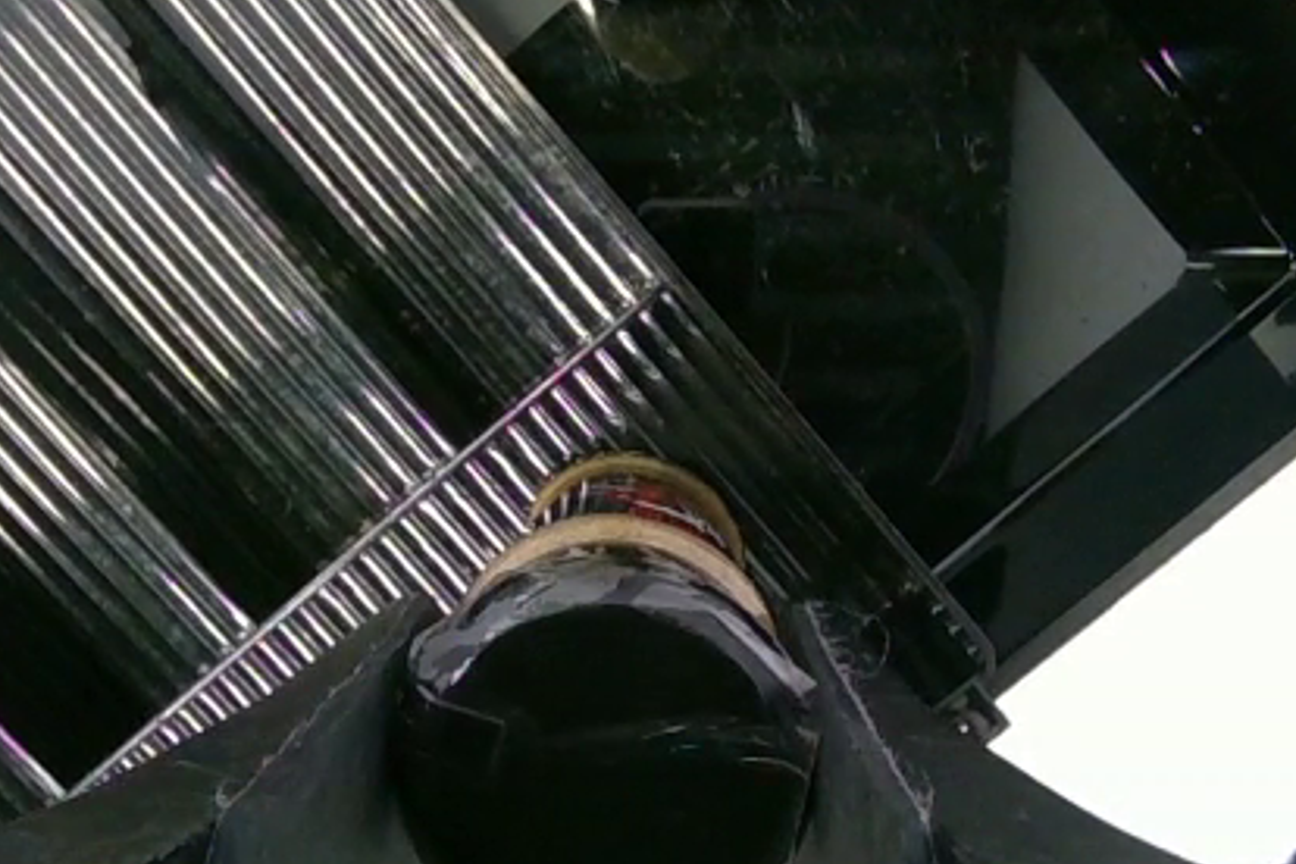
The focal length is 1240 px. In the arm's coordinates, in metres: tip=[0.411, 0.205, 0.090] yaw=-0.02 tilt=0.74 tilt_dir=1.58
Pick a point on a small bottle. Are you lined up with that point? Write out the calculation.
Small bottle: at (605, 749)
Where the gripper would land if lowered straight down: (610, 631)
Error right in the picture ≈ 0.002 m
Error up in the picture ≈ -0.003 m
Picture right, in the arm's axes = (cos(yaw), sin(yaw)) = (cos(-0.02), sin(-0.02)) = (1.000, -0.020)
Picture up, in the arm's axes = (-sin(yaw), cos(yaw)) = (0.020, 1.000)
Move = error right × picture right + error up × picture up = 0.002 × (1.000, -0.020) + (-0.003) × (0.020, 1.000) = (0.002, -0.003) m
Target = tip + move = (0.411, 0.205) + (0.002, -0.003) = (0.413, 0.202) m
Length of the move = √(0.002² + (-0.003)²) = 0.004 m
Lined up (within 0.02 m)? 0.004 < 0.02, so yes
